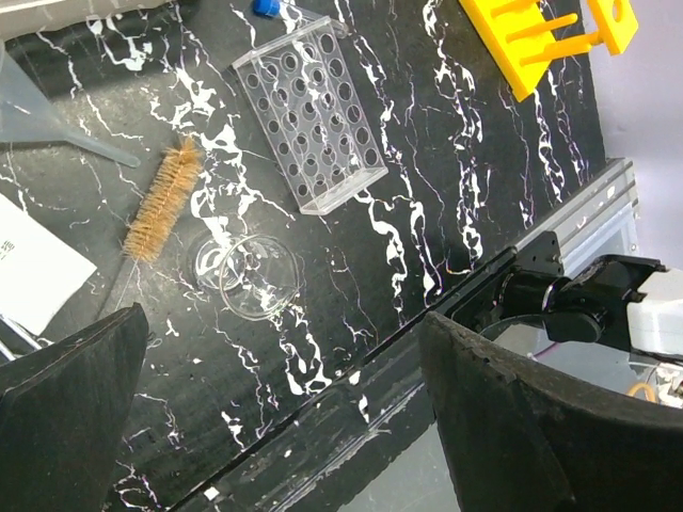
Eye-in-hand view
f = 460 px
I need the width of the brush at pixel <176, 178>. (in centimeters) approximately 2.5 cm
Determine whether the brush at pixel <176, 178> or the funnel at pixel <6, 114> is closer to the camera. the funnel
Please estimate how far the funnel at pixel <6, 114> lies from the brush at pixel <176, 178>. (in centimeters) approximately 10.8 cm
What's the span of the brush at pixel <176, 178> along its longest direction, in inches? approximately 3.6 in
